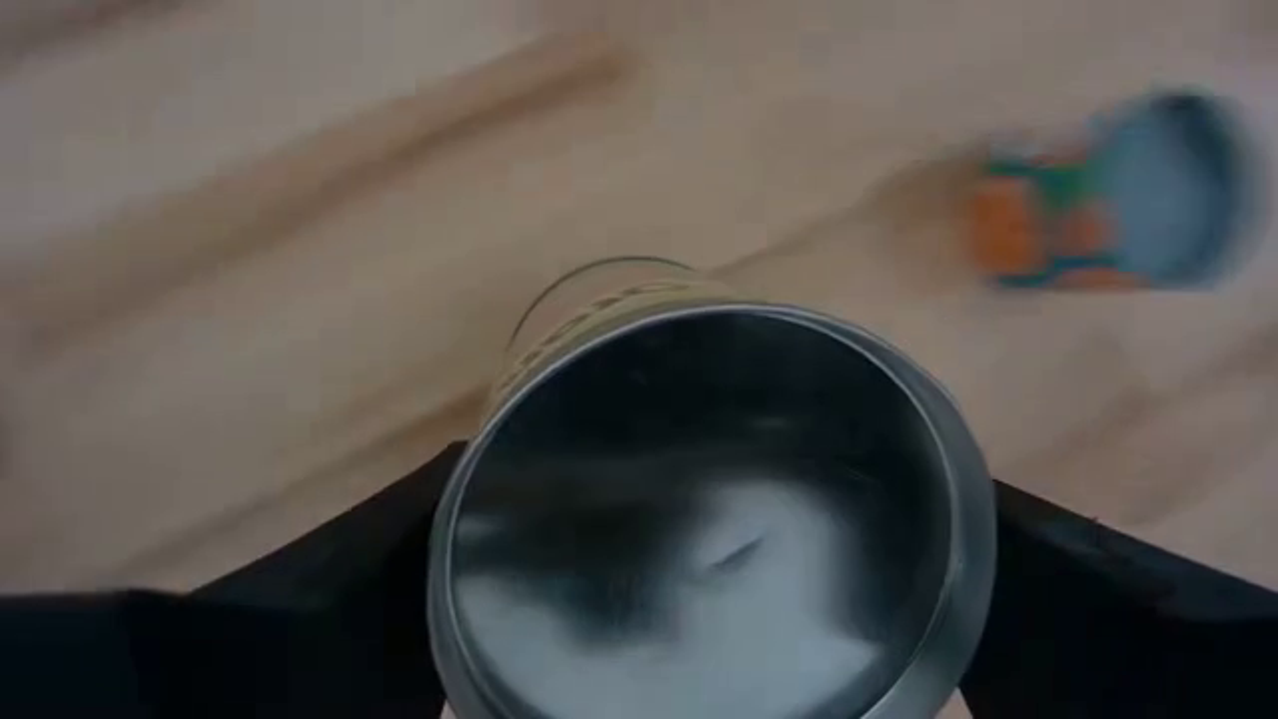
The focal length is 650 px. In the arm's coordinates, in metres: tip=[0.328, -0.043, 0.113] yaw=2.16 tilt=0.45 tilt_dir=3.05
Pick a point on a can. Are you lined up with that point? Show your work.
Can: at (711, 536)
Where the gripper would land: (702, 478)
Offset right in the picture ≈ -0.005 m
Offset up in the picture ≈ -0.005 m
Picture right, in the arm's axes = (cos(yaw), sin(yaw)) = (cos(2.16), sin(2.16)) = (-0.556, 0.831)
Picture up, in the arm's axes = (-sin(yaw), cos(yaw)) = (-0.831, -0.556)
Move = offset right · picture right + offset up · picture up = -0.005 · (-0.556, 0.831) + (-0.005) · (-0.831, -0.556) = (0.007, -0.001) m
Target = tip + move = (0.328, -0.043) + (0.007, -0.001) = (0.335, -0.044) m
Distance to move = √(0.007² + (-0.001)²) = 0.007 m
Lined up (within 0.02 m)? 0.007 < 0.02, so yes
